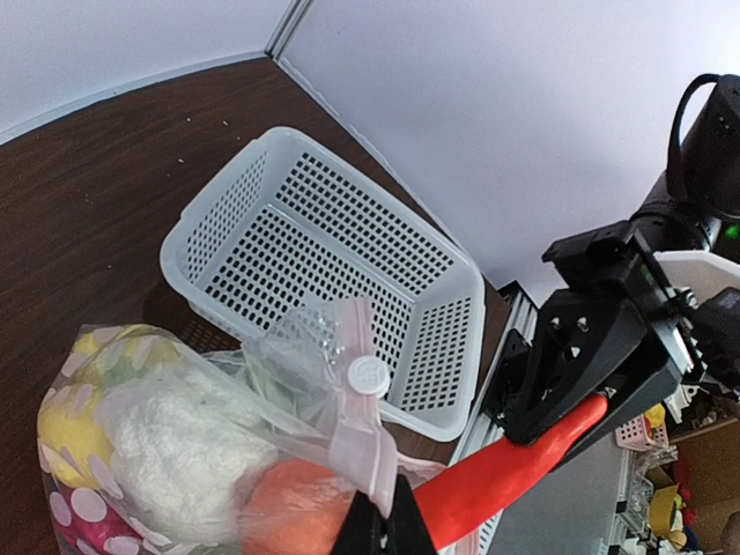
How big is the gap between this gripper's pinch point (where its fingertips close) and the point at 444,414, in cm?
32.8

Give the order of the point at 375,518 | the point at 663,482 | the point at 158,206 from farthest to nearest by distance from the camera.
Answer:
the point at 663,482 → the point at 158,206 → the point at 375,518

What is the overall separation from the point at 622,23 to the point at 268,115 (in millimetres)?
593

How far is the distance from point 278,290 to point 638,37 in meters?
0.65

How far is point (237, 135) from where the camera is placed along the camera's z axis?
52.6 cm

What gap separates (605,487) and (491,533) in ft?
1.31

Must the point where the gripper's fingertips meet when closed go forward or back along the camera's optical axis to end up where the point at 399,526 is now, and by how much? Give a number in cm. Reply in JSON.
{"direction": "back", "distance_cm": 2.5}

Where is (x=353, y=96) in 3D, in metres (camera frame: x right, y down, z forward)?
(-0.053, -0.375, 0.693)

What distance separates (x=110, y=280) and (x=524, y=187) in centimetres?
64.8

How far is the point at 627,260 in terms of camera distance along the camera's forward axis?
5.95 inches

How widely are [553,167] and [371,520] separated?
0.67 metres

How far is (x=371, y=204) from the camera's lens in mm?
490

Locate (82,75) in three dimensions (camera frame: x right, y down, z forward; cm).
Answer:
(-40.7, -29.3, 36.9)

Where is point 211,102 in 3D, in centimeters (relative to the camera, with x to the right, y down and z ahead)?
(-26.6, -29.4, 52.4)

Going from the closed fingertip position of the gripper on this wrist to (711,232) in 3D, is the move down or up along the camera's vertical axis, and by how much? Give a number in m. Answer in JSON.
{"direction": "up", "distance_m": 0.086}

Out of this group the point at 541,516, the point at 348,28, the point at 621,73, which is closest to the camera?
the point at 621,73

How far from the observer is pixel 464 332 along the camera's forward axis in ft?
1.55

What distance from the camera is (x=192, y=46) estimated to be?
0.51 meters

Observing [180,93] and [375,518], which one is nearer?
[375,518]

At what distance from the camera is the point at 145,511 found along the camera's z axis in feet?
0.57

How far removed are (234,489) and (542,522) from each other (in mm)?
560

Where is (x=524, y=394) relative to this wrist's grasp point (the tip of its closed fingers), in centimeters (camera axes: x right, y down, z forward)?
(6.9, -0.2, 8.2)

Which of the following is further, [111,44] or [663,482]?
[663,482]

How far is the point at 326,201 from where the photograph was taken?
492mm

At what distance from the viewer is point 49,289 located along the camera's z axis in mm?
294

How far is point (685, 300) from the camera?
0.14 meters
